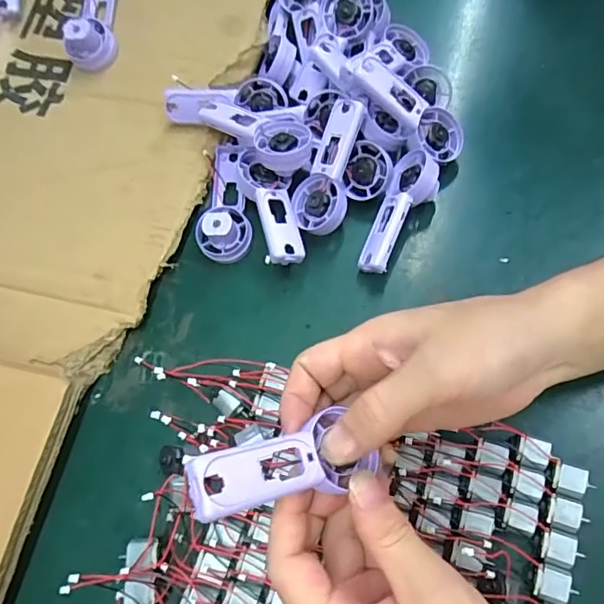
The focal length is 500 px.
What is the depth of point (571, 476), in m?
0.297
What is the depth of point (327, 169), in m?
0.348
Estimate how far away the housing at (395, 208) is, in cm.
35.5
